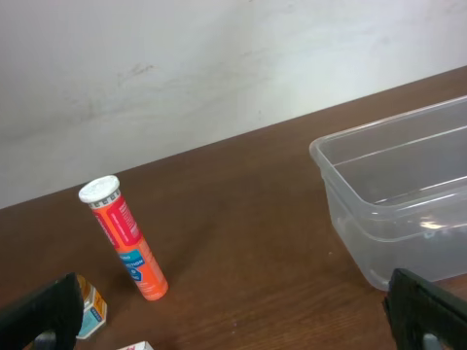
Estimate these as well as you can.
From the camera's viewpoint, is the gripper to the left of the white cap at (103,186)?
[A] No
[B] Yes
Answer: A
In the picture, is the container at (434,173) further left or further right than the white cap at (103,186)?
[A] left
[B] right
Answer: B
Is 40 cm forward too short, in the sense that the gripper's fingertips would stop short of the white cap at (103,186)?
[A] Yes
[B] No
Answer: B
Along the gripper's pointing axis, does a displacement of 14 cm leave the fingertips short of the plane level with the container at (434,173)?
[A] No
[B] Yes
Answer: B
